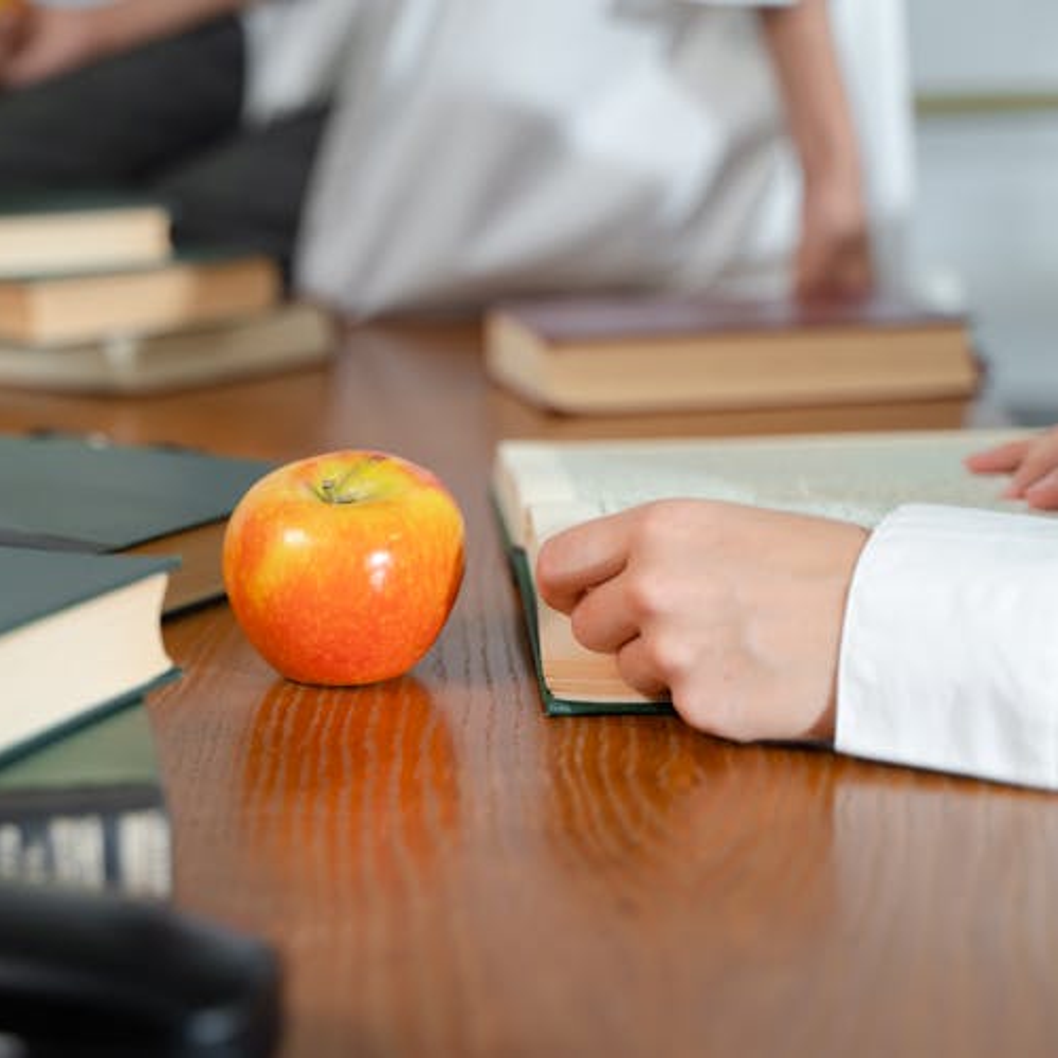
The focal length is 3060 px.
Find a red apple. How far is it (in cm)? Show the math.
Pixel: (343, 566)
Opposite edges: (244, 633), (449, 496)
Span in the image = sqrt((449 - 244)^2 + (633 - 496)^2) = 247 px
Physical span ≈ 7.6 cm
Distance = focal length * physical span / span in the image = 3060 * 7.6 / 247 = 94.2 cm
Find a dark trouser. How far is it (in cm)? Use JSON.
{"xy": [134, 144], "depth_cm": 186.1}
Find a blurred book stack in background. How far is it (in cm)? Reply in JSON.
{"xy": [70, 299], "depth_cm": 148.1}
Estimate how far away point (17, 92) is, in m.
1.833
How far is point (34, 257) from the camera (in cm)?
151.0
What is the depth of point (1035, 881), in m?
0.821
